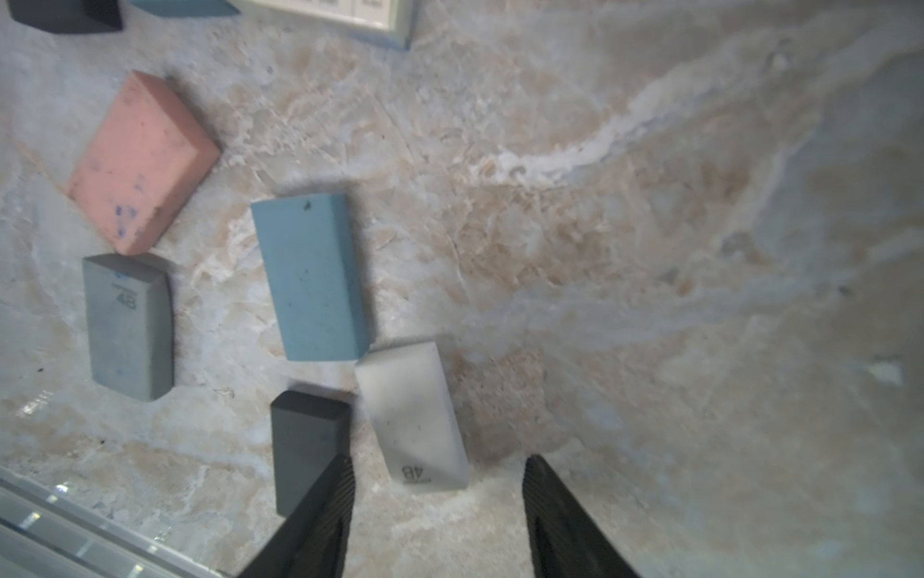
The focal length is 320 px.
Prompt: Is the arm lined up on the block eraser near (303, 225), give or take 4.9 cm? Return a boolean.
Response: false

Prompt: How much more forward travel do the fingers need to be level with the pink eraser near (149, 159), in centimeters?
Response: 3.1

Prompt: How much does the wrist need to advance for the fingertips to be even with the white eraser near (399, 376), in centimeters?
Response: 1.2

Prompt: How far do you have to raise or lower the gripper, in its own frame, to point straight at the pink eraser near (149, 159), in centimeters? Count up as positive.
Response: 7.8

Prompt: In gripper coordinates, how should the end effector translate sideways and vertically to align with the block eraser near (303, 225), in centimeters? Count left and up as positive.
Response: 3.7, 6.3

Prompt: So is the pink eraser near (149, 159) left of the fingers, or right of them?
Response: left

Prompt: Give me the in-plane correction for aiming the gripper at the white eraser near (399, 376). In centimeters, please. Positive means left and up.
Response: 1.3, 2.4

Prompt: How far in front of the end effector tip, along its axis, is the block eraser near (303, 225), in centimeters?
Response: 2.1

